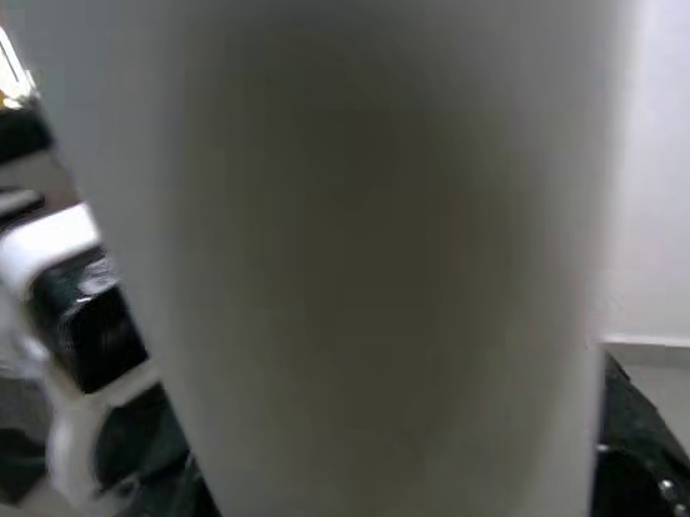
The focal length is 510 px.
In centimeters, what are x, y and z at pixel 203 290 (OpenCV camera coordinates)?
(-1.5, 0.3, 5.4)

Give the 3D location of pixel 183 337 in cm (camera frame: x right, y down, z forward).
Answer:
(-1.8, 0.9, 5.8)

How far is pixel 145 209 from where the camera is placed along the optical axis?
0.170ft

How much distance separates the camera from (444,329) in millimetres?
55

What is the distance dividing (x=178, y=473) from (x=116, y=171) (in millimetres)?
38

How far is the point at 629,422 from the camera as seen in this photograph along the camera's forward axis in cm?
6.6

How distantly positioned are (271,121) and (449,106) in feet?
0.05

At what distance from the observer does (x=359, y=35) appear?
4.4 cm

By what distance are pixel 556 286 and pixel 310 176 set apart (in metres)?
0.03

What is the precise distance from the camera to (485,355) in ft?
0.19

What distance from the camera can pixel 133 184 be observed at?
5.1cm

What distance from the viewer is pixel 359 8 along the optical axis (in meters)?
0.04

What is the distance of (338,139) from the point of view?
0.05m

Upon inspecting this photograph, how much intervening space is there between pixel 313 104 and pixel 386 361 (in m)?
0.03

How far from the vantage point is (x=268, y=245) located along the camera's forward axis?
5.0 cm

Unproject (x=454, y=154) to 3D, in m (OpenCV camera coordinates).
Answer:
(0.010, -0.010, 0.048)
